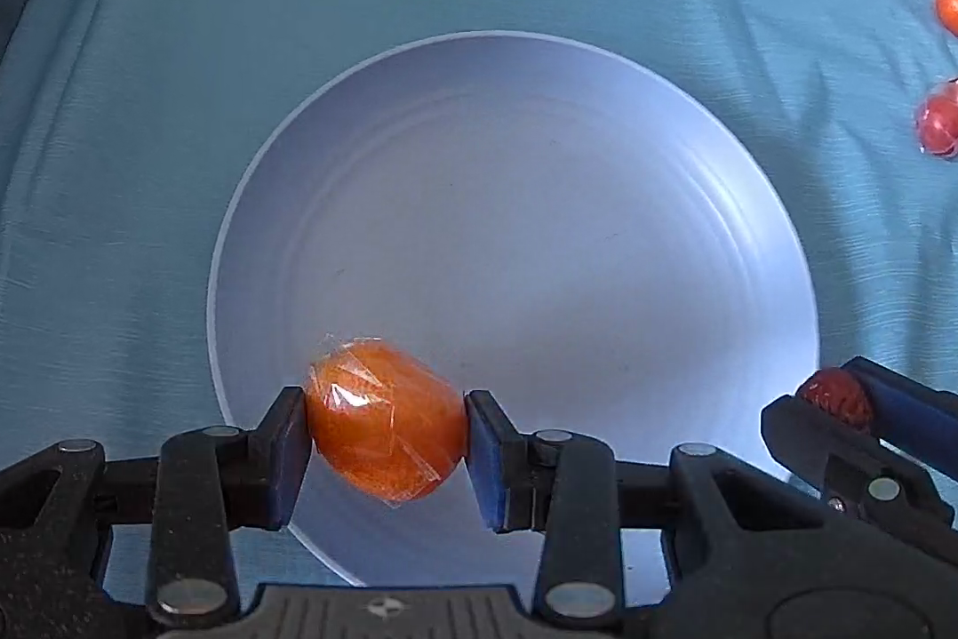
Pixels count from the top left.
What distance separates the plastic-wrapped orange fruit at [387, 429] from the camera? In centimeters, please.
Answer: Looks like 13.1cm.
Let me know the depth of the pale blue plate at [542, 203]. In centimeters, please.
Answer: It's roughly 22.3cm from the lens.
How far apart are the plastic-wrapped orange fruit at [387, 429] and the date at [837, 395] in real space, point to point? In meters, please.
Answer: 0.112m or so.
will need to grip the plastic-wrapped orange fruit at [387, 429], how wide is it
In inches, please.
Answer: About 1.5in, judging by the image.
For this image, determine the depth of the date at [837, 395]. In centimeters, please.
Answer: About 13.5cm.
